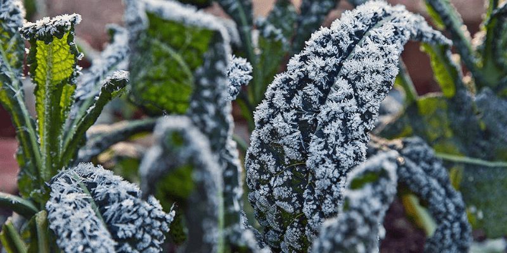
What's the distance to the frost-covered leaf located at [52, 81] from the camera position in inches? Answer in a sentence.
In camera coordinates, the frost-covered leaf located at [52, 81] has a depth of 24.6 in.

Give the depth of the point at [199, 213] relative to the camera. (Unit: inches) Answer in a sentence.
The camera sees the point at [199, 213] at a depth of 18.2 in.

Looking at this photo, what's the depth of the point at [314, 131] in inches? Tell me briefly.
The point at [314, 131] is at a depth of 22.1 in.

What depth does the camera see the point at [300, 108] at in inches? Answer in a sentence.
In this image, the depth of the point at [300, 108] is roughly 22.1 in.

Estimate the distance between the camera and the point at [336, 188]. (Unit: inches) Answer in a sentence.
In camera coordinates, the point at [336, 188] has a depth of 21.2 in.

